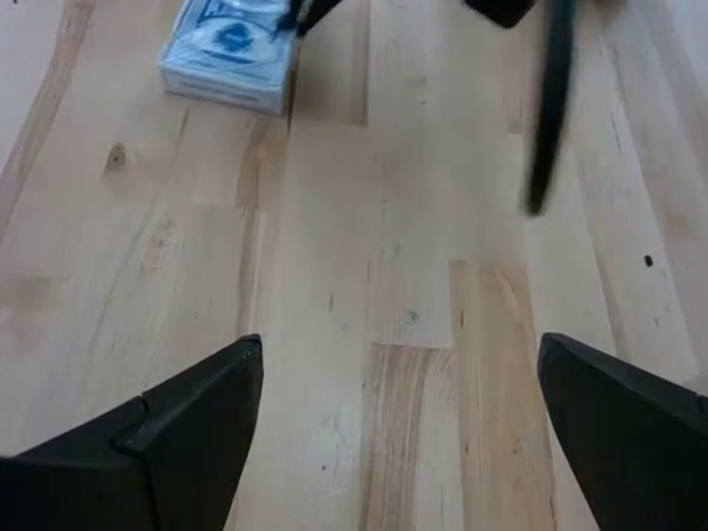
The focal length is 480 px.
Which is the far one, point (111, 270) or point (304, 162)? point (304, 162)
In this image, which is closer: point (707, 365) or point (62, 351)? point (62, 351)
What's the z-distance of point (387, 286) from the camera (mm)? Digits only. 235
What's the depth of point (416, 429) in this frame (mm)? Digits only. 207
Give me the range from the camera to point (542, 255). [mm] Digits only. 258
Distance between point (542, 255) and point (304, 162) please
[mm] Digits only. 138
